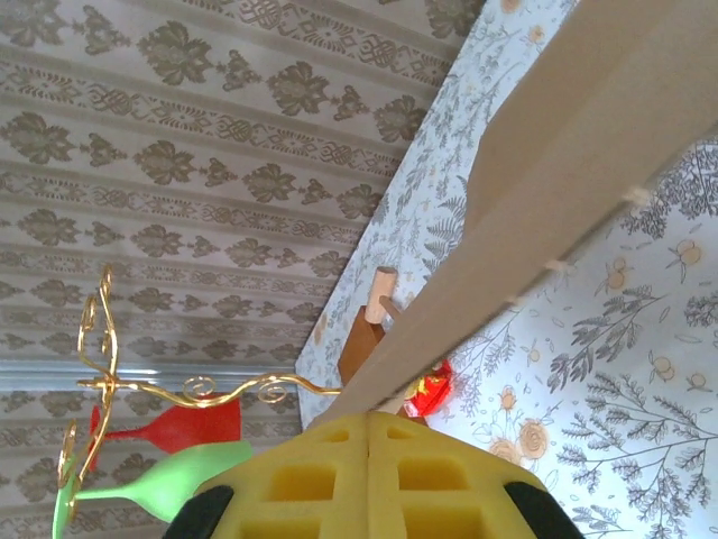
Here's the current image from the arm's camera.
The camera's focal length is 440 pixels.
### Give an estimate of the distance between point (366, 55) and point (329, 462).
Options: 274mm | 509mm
509mm

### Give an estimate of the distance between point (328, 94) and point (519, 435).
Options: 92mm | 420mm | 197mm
420mm

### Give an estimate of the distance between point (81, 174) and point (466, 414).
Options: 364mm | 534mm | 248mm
534mm

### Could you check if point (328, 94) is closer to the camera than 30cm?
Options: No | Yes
No

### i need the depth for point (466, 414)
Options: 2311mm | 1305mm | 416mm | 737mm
416mm

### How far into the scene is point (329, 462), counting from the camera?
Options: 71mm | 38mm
71mm

